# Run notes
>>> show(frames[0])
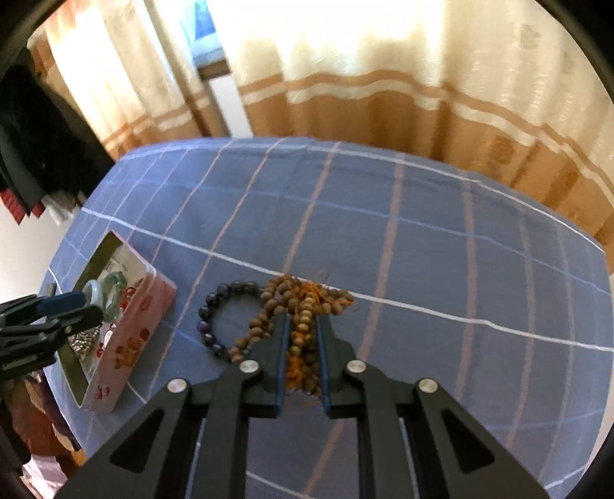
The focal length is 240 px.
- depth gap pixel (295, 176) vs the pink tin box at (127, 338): 10 cm.
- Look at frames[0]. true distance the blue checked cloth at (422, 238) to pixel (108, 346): 34 cm.
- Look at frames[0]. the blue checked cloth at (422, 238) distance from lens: 21 cm.
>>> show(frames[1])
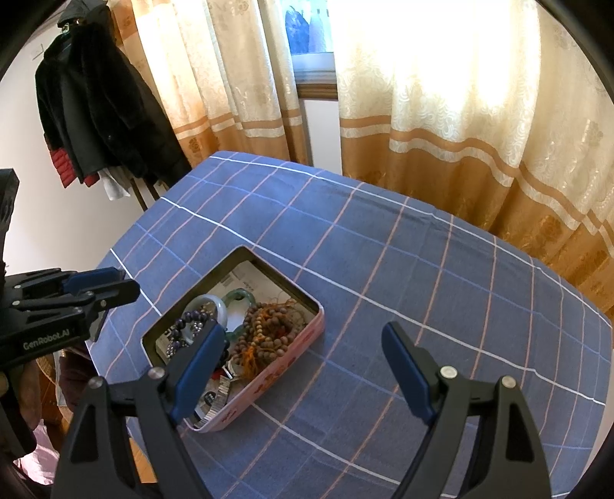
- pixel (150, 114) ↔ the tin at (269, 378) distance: 113 cm.
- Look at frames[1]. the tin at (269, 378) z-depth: 22 cm.
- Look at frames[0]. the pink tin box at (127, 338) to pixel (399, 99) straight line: 75 cm.
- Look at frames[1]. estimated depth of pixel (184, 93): 74 cm.
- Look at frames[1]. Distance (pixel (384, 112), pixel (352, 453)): 80 cm.
